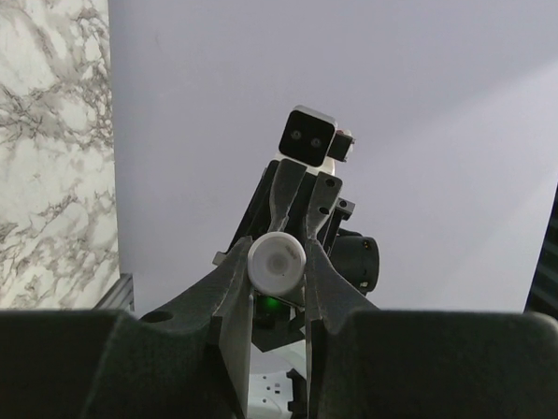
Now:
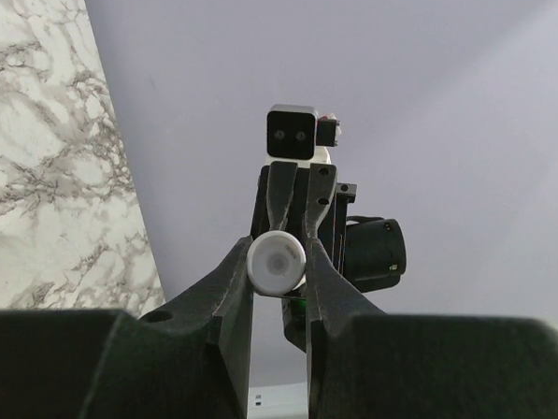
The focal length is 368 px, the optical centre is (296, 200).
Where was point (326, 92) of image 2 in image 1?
[330, 95]
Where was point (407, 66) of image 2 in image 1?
[410, 90]
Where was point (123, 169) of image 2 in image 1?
[107, 122]
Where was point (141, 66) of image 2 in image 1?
[149, 21]
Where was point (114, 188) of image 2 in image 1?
[94, 139]
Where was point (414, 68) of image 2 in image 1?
[416, 94]
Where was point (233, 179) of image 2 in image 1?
[218, 158]
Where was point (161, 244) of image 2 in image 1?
[127, 208]
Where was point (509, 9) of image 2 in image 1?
[511, 63]
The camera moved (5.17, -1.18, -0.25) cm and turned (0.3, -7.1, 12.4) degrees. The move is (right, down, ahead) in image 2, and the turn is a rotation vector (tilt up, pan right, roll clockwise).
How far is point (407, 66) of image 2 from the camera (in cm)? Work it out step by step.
Same point in image 1: (410, 90)
Lens distortion: small
Without the rotation = (410, 90) rotated by (-0.3, 7.1, -12.4) degrees = (434, 59)
Shift in x = 434 − 407 = 27 px
Pixels from centre = 434 − 296 = 138 px
Depth = (focal length × move right − pixels from centre × move ahead) / shift = (368 × 5.17 − 138 × (-0.25)) / 27 = (1902.56 − (-34.5)) / 27 = 1937.06 / 27 = 71.7 cm
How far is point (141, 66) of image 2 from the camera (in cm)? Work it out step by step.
Same point in image 1: (149, 21)
Lens distortion: small
Without the rotation = (149, 21) rotated by (-0.3, 7.1, -12.4) degrees = (167, 61)
Shift in x = 167 − 141 = 26 px
Pixels from centre = 167 − 296 = -129 px
Depth = (focal length × move right − pixels from centre × move ahead) / shift = (368 × 5.17 − (-129) × (-0.25)) / 26 = (1902.56 − 32.25) / 26 = 1870.31 / 26 = 71.9 cm
